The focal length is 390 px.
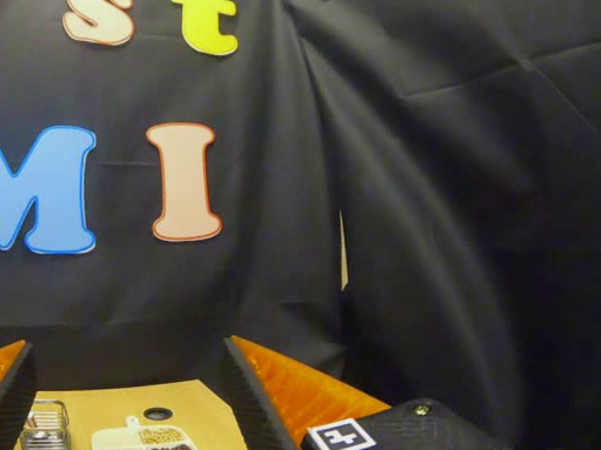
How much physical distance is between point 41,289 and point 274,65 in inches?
34.63

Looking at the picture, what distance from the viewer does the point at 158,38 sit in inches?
32.00

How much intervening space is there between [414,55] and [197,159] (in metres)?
0.59

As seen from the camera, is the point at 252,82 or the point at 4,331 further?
the point at 252,82

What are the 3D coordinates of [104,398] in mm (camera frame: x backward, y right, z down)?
(-598, -334, 401)

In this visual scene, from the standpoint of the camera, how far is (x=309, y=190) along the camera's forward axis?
0.94 metres

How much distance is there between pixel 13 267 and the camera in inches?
22.21

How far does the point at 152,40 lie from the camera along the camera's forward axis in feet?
2.63

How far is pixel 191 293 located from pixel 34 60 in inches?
27.53

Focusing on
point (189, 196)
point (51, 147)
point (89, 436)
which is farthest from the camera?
point (189, 196)

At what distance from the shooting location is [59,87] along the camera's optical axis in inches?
25.11

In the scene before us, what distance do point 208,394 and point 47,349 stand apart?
34.7cm

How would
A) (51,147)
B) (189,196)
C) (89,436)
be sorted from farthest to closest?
(189,196)
(51,147)
(89,436)

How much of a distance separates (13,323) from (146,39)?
0.83 metres

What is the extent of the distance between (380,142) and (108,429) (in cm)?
84.2

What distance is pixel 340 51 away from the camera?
936mm

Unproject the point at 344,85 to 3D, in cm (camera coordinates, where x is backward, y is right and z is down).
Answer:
(-94.0, 14.1, -39.6)

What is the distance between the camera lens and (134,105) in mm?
746

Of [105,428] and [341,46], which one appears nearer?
[105,428]

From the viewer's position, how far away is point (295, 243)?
913 millimetres

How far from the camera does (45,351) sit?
0.59 meters

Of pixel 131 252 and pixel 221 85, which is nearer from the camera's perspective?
pixel 131 252

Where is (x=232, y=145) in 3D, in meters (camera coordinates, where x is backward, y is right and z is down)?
(-0.887, -0.160, -0.218)
